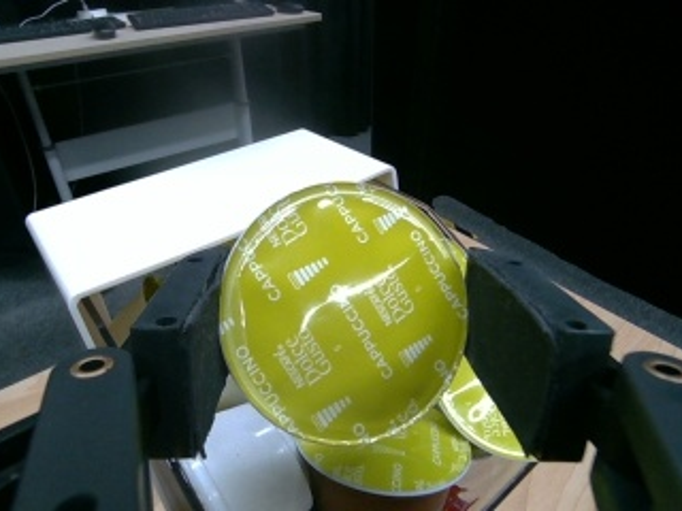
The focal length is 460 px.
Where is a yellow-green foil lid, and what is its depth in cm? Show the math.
Position in the image: (344, 286)
Endpoints: (220, 314), (465, 314)
Span in pixels = 465 − 220 = 245 px
Actual span ≈ 4.7 cm
Distance from the camera = focal length × actual span ÷ span in pixels = 460 × 4.7 ÷ 245 = 8.8 cm
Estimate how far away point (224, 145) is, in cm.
199.0
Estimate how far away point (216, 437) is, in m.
0.130
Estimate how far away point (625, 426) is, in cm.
6.0
